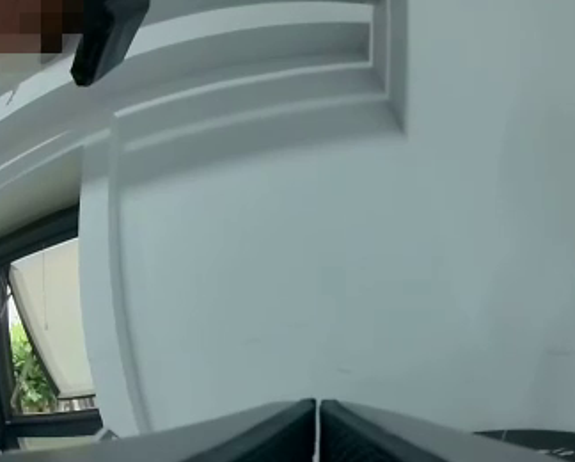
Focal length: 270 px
Q: How far is point (410, 187) away from point (506, 205)? Answer in millimeters.
A: Approximately 327 mm
Q: How far is point (506, 205) from me, looking through this camera? Answer in millimeters.
A: Approximately 456 mm
Q: Tell me whether point (268, 29) is closer to the camera than point (229, 331).
A: No
Q: Can you tell how much farther the camera is from point (410, 187) than from point (114, 286)? Answer in millimeters.
A: Approximately 114 mm
Q: how far away is point (217, 219) from the camera in this shot
Answer in millimeters.
A: Approximately 736 mm
